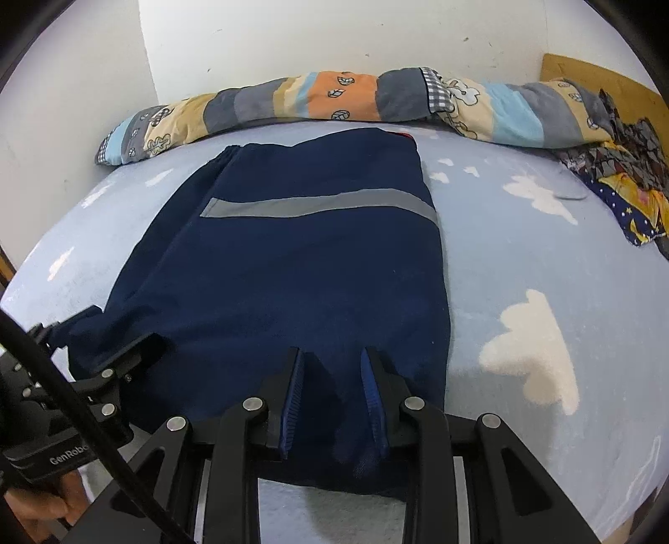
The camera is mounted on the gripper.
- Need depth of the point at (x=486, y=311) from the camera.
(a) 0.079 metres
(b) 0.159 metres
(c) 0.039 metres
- (b)
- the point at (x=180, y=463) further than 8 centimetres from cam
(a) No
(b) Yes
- (a)
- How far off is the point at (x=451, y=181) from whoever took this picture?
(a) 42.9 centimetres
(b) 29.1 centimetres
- (b)
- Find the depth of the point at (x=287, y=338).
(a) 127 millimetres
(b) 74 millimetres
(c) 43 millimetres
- (a)
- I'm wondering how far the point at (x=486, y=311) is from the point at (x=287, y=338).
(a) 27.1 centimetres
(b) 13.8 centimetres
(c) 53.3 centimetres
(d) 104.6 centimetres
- (b)
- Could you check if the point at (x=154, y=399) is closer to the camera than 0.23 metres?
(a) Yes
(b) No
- (a)
